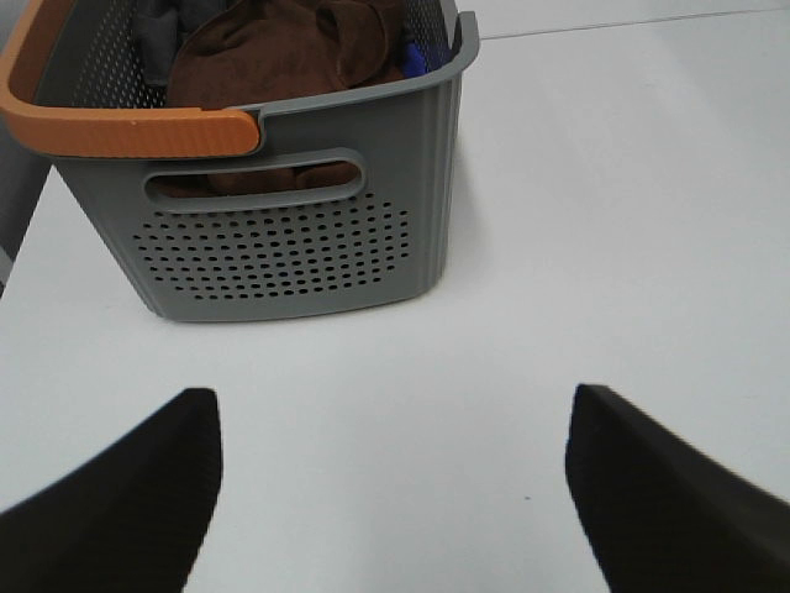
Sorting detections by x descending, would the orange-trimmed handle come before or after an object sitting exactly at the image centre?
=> After.
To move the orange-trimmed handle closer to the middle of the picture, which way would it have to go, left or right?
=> Right.
